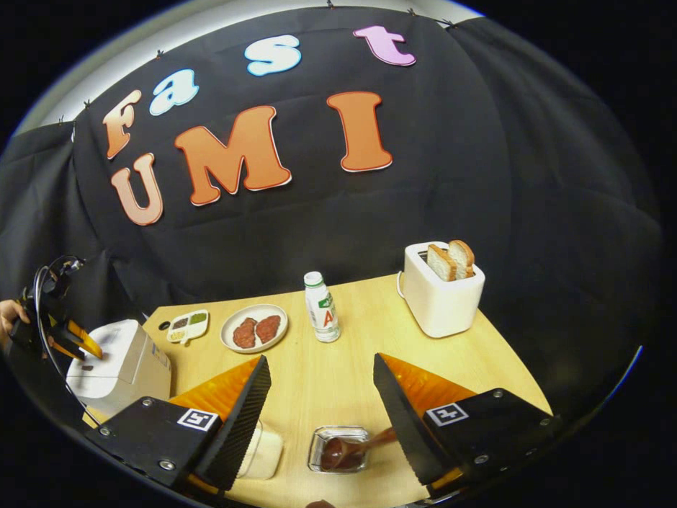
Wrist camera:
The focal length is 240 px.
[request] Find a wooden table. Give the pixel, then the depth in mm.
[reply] (343, 368), 433 mm
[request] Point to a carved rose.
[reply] not in the image
